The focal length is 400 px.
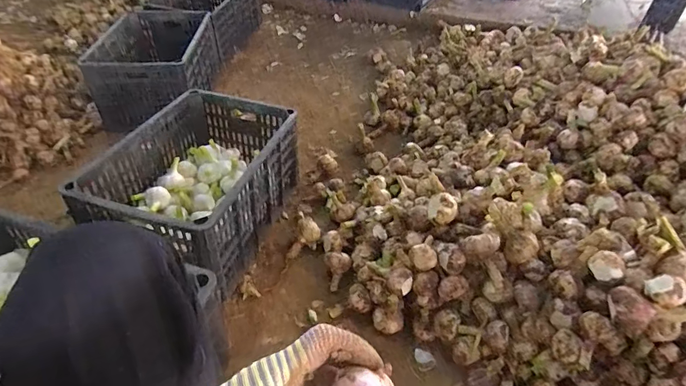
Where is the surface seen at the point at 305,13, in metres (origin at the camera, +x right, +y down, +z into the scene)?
(-0.176, -0.835, 1.882)

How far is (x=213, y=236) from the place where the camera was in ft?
2.19

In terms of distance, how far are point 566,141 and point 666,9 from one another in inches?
41.75

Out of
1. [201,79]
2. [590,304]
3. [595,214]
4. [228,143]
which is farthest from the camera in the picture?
[201,79]

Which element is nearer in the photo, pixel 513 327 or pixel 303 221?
pixel 513 327

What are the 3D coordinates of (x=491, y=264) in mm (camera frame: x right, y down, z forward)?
(254, 122, 692)

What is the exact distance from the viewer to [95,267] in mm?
335

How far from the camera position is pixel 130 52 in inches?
59.44

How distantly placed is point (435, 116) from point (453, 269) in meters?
0.63

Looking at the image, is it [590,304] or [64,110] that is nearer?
[590,304]

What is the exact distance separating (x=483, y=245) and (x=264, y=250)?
0.45 meters

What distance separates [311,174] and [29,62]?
0.97 metres

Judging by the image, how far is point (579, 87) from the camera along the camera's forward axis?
1.03 m

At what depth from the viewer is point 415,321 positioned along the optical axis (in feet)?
2.44

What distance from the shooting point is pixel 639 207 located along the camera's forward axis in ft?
2.44

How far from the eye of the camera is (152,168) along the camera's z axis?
924 mm

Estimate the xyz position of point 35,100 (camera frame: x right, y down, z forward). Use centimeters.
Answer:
(-88.4, -26.8, 116.4)

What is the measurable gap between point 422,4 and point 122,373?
1.76 meters

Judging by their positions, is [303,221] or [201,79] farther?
[201,79]

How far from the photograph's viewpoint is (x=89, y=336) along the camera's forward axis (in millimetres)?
331

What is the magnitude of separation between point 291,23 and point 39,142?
46.13 inches

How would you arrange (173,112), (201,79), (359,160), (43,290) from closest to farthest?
(43,290) → (173,112) → (359,160) → (201,79)

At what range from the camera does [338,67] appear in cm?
158.5
